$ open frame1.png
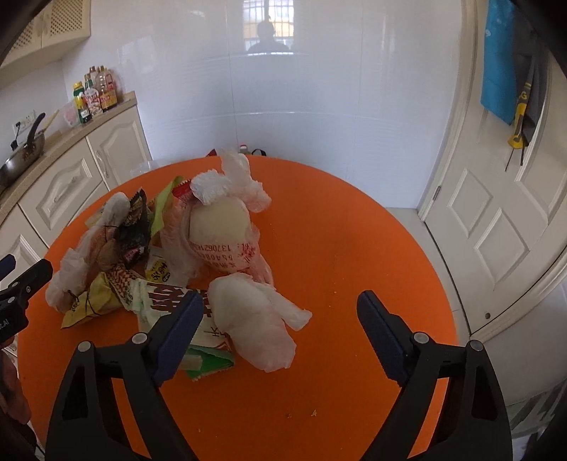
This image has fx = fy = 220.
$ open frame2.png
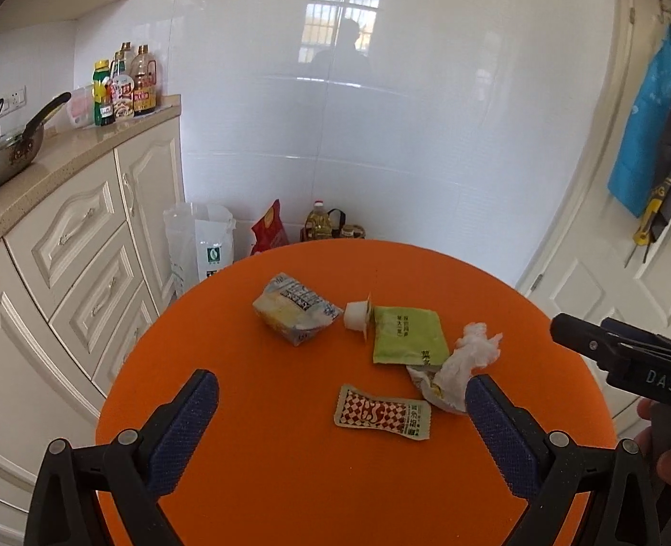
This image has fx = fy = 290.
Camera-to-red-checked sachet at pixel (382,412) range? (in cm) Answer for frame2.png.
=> 24.6
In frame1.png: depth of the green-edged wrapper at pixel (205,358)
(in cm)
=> 12.8
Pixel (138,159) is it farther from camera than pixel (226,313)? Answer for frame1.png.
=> Yep.
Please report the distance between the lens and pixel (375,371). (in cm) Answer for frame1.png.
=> 13.4
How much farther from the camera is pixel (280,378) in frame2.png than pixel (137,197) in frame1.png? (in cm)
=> 5.3
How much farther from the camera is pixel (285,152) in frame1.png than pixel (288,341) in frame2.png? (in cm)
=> 82.7
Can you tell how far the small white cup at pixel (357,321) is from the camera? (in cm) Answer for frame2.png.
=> 32.3
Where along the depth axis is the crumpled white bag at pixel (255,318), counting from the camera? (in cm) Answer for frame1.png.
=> 13.4
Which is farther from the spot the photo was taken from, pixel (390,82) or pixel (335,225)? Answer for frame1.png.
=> pixel (390,82)
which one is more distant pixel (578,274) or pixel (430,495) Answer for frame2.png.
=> pixel (578,274)
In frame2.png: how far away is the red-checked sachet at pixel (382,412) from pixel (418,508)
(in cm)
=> 9.7
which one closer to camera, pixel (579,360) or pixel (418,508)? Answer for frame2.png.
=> pixel (418,508)
